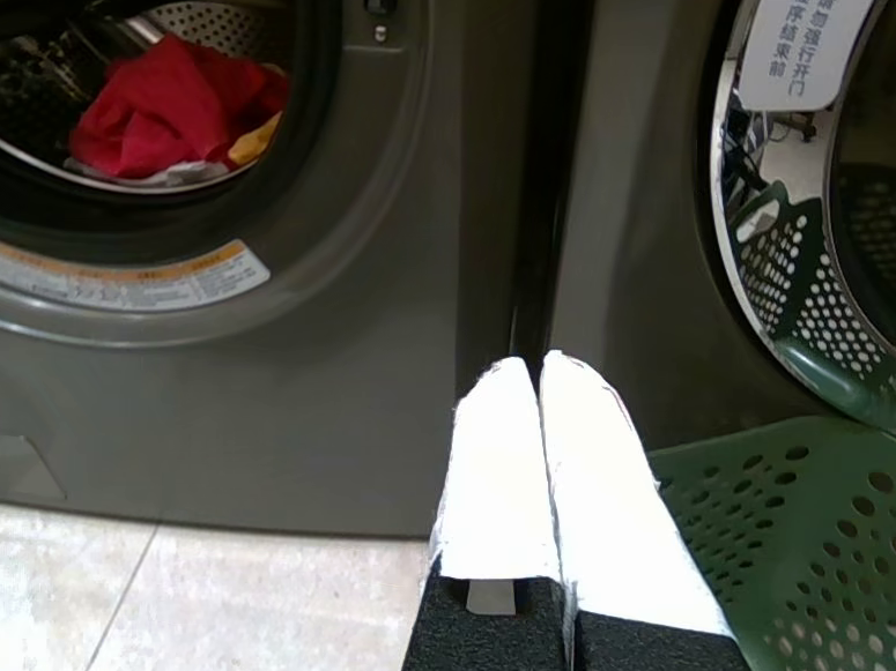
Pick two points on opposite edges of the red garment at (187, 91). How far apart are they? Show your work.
Physical size ≈ 11.0 cm
Edges: (161, 170), (202, 47)
Size in the image = √((202 - 161)² + (170 - 47)²) = 130 px
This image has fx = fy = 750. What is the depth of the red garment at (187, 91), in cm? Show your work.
Distance from the camera = focal length × physical size / size in the image = 750 × 11.0 / 130 = 63.5 cm
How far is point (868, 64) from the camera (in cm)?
37.9
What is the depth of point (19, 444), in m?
0.743
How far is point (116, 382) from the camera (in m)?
0.658
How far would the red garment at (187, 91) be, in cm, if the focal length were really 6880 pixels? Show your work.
Distance from the camera = focal length × physical size / size in the image = 6880 × 11.0 / 130 = 582.2 cm
